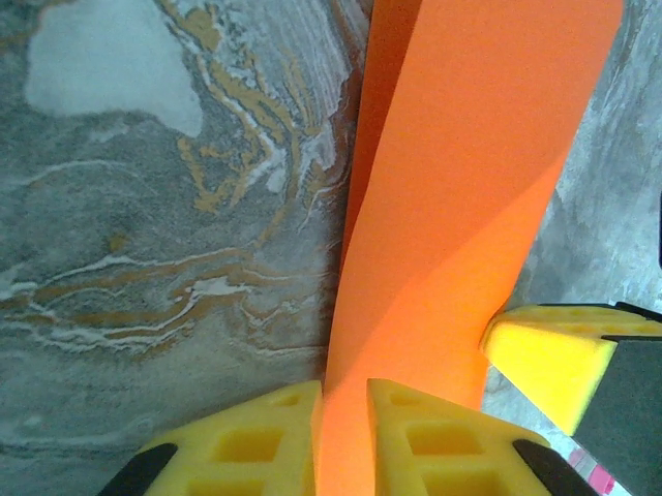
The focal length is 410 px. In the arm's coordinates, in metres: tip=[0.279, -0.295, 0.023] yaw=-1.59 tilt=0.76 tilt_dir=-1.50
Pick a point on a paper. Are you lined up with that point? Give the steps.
Paper: pixel (465, 176)
Spot straight below the gripper: (318, 383)
Gap right in the picture ≈ 0.052 m
Gap up in the picture ≈ 0.043 m
Picture right, in the arm's axes = (cos(yaw), sin(yaw)) = (cos(-1.59), sin(-1.59)) = (-0.019, -1.000)
Picture up, in the arm's axes = (-sin(yaw), cos(yaw)) = (1.000, -0.019)
Move = gap right * picture right + gap up * picture up = 0.052 * (-0.019, -1.000) + 0.043 * (1.000, -0.019) = (0.042, -0.053) m
Goal = tip + move = (0.279, -0.295) + (0.042, -0.053) = (0.321, -0.348) m
Distance to move = sqrt(0.042^2 + (-0.053)^2) = 0.068 m
Lined up (within 0.02 m)? 0.068 >= 0.02, so no
